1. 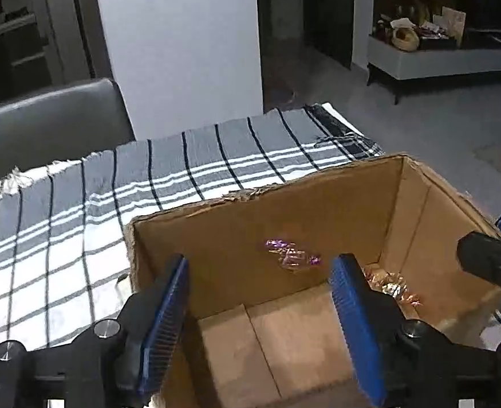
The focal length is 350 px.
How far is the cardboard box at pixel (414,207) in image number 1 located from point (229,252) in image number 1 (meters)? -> 0.164
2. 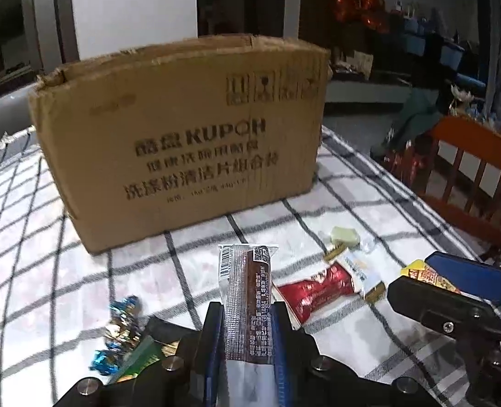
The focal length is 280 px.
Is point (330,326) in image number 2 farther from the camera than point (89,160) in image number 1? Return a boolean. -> false
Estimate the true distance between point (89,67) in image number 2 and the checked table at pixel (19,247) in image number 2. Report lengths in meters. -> 0.211
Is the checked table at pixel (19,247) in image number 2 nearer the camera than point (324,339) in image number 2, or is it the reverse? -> point (324,339) in image number 2
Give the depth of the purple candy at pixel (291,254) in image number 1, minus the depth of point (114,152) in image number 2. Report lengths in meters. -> 0.125
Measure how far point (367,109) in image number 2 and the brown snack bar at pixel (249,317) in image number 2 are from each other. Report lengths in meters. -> 2.974
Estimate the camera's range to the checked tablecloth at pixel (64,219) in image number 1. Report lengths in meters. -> 0.468
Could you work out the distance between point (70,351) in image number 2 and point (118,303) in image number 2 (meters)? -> 0.055
